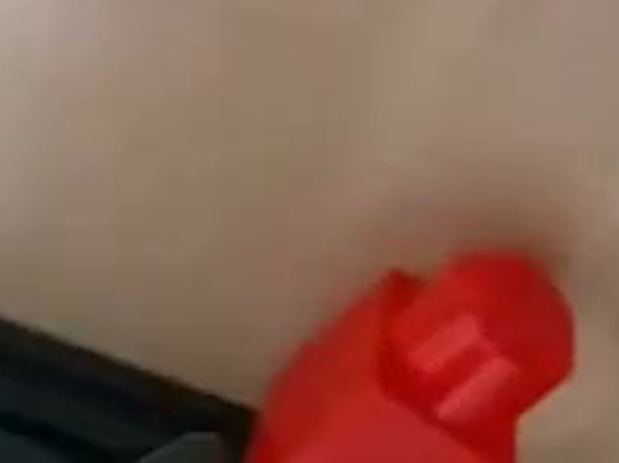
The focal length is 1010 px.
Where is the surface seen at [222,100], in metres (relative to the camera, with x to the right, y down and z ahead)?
(-0.013, -0.020, 0.164)

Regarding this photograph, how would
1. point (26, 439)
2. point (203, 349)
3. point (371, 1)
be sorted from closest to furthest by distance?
point (371, 1), point (26, 439), point (203, 349)

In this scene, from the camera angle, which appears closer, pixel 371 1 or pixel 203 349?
pixel 371 1

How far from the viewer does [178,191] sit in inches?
6.90

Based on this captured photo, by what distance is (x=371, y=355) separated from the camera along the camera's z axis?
0.519ft

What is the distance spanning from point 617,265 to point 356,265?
4.5 cm

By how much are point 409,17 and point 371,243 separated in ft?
0.137

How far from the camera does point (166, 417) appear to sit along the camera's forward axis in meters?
0.195

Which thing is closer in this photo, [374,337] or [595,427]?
[374,337]

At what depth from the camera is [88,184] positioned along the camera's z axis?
0.582ft

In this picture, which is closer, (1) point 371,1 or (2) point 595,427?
(1) point 371,1

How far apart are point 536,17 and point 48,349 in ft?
0.367

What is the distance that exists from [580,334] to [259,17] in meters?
0.079

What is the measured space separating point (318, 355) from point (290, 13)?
60 mm

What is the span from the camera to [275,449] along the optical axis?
0.172 meters

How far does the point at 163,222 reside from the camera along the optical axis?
0.179 meters

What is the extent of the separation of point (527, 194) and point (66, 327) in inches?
3.63

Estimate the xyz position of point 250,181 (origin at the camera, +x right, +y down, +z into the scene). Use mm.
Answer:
(-9, -8, 172)

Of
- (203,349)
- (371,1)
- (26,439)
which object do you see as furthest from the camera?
(203,349)

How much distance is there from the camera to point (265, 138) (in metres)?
0.166

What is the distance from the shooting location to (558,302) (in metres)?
0.163

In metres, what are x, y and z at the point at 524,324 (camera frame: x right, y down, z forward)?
(0.033, 0.014, 0.153)

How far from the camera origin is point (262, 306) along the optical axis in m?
0.187
